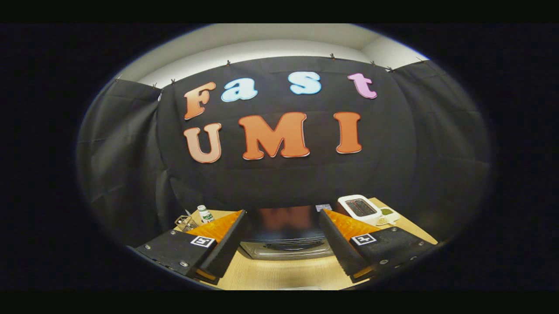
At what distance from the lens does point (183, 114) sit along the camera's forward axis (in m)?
0.794

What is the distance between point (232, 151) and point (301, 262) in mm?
770

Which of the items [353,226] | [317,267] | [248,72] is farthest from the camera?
[248,72]

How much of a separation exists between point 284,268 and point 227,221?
16.62 inches

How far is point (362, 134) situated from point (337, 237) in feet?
2.780

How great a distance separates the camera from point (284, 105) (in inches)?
29.78

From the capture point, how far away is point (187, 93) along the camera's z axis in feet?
2.460

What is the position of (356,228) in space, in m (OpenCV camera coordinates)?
(0.063, 0.064, 0.098)

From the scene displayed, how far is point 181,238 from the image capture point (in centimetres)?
6.7

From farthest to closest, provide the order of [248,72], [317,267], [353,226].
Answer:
[248,72] > [317,267] > [353,226]

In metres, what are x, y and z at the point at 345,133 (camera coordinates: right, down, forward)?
(0.370, -0.202, 0.771)

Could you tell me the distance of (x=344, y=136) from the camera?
77.6 cm

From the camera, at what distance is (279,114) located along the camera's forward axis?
771mm

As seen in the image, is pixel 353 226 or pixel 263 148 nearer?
pixel 353 226

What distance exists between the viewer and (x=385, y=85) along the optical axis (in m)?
0.659

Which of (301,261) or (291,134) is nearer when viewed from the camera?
(301,261)

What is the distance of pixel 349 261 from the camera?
65 mm

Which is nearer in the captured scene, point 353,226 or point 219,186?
point 353,226

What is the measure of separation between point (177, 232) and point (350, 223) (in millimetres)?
148

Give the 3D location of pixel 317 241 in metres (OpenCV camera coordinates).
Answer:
(0.097, 0.254, 0.334)

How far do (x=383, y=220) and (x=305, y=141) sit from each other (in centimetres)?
68.6

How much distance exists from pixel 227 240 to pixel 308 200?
33.65 inches

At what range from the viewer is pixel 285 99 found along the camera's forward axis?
74.7cm
